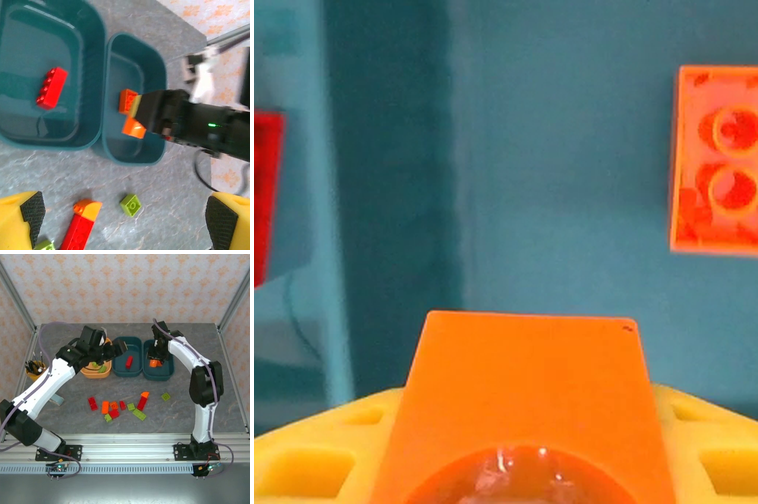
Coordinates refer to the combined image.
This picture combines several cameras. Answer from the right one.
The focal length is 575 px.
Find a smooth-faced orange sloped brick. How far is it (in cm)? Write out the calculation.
Position in the image: (528, 388)
Opposite edges: (390, 433), (660, 433)
Span in the image = 660 - 390 = 270 px
True span ~ 3.0 cm
Depth = focal length * true span / span in the image = 575 * 3.0 / 270 = 6.4 cm
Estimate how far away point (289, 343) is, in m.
0.212
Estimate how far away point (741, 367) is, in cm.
17.8
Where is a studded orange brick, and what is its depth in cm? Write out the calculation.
Position in the image: (738, 161)
Opposite edges: (734, 254), (744, 67)
Span in the image = sqrt((744 - 734)**2 + (254 - 67)**2) = 187 px
True span ~ 4.8 cm
Depth = focal length * true span / span in the image = 575 * 4.8 / 187 = 14.8 cm
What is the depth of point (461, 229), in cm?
18.6
